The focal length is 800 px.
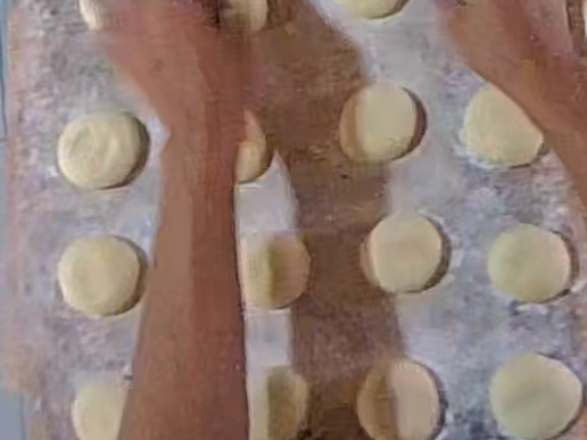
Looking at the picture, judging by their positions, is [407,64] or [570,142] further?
[407,64]

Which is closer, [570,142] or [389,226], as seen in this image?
[570,142]

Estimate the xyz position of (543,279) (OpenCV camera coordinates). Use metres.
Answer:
(0.181, 0.043, 0.570)

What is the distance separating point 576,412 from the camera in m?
0.561

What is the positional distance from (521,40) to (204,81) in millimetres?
195

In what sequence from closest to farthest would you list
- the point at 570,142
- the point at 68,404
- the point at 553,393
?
the point at 570,142, the point at 553,393, the point at 68,404

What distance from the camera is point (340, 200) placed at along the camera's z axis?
0.581 metres

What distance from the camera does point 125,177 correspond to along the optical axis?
2.007 ft

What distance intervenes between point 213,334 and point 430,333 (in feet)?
0.569

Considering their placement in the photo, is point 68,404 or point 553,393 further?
point 68,404

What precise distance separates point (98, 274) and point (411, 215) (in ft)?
0.748

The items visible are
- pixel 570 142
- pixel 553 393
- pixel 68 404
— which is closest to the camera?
pixel 570 142

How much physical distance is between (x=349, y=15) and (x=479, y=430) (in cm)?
31.8

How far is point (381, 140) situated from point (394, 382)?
6.78 inches

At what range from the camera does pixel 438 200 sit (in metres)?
0.580

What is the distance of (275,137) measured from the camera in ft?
1.973

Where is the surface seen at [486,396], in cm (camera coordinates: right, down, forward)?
(13.9, 12.5, 57.6)

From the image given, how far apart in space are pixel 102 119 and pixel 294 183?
5.83 inches

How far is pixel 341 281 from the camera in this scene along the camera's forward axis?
0.587m

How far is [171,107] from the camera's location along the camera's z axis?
0.500 meters

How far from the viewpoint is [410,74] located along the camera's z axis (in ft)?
1.926

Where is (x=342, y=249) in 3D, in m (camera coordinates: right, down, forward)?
(0.037, 0.021, 0.583)

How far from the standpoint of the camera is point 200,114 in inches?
19.08
